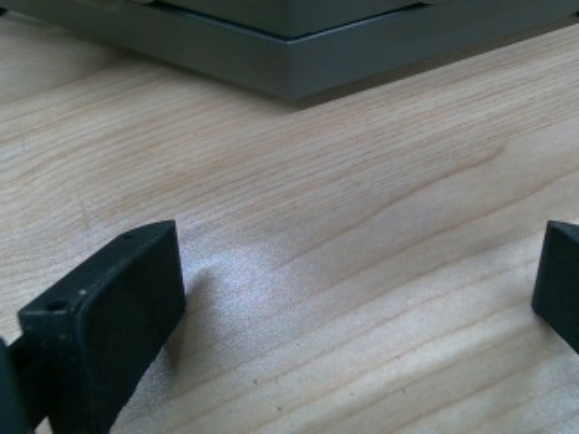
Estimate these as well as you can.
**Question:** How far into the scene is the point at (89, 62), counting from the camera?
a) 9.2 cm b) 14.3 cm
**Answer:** b

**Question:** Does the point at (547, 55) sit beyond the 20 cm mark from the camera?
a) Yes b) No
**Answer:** b

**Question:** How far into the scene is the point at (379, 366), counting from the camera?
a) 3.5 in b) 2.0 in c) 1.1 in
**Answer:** a

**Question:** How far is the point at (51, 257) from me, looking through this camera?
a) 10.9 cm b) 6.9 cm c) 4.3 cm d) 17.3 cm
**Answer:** a

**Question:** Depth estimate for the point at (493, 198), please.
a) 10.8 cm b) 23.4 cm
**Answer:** a

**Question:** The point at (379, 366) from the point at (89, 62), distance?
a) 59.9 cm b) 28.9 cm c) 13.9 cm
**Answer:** c

